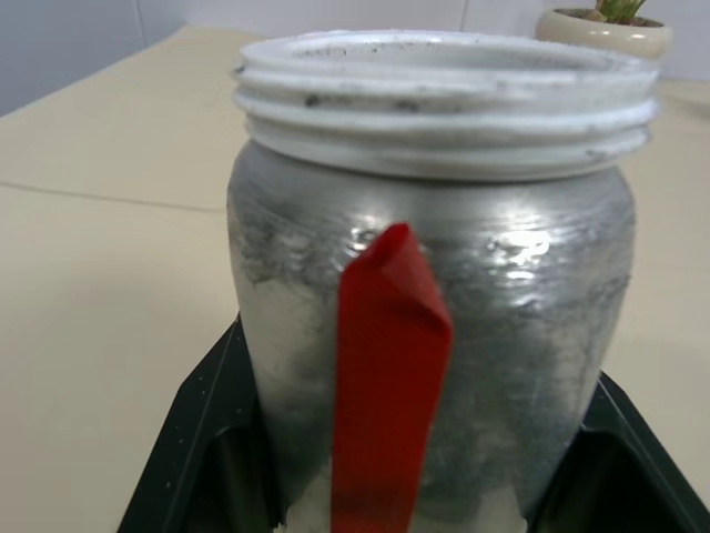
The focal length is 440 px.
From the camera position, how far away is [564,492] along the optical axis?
0.206ft

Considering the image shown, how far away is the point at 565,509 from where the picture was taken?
63 millimetres

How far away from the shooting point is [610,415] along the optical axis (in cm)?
6.2

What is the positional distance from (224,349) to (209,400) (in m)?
0.01

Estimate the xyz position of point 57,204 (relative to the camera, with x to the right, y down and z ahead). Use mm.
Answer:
(-152, -32, 221)

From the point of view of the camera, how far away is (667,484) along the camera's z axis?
5.5cm

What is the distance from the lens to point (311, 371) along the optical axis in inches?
2.13

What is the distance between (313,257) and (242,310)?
0.044 ft

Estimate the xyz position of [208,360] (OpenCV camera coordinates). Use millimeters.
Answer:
(-23, 15, 69)

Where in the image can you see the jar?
(499,322)

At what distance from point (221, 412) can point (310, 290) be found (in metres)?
0.02

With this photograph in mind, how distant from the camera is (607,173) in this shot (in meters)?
0.06

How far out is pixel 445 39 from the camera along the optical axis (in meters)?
0.08

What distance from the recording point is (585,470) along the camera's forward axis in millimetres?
61

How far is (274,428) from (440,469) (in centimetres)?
2.3
